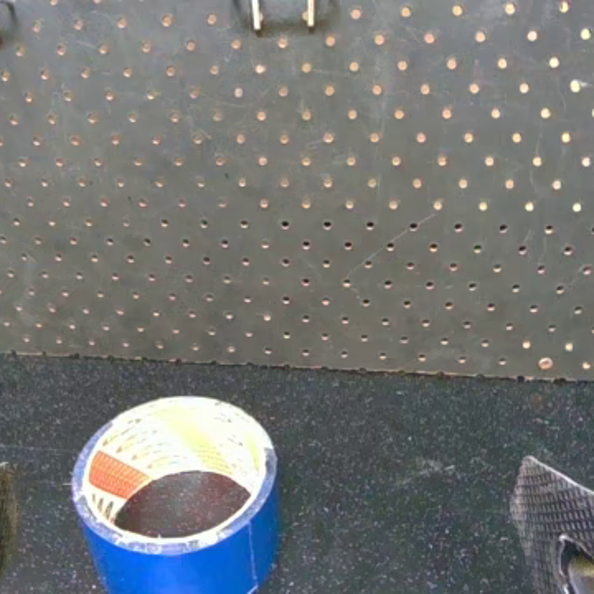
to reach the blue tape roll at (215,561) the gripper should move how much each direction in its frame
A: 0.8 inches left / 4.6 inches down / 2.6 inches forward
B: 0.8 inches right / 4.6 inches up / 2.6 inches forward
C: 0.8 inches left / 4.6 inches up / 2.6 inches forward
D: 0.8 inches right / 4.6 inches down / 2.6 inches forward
A
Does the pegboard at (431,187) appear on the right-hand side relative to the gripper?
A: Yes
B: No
A
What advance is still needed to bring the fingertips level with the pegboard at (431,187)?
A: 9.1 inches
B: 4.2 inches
A
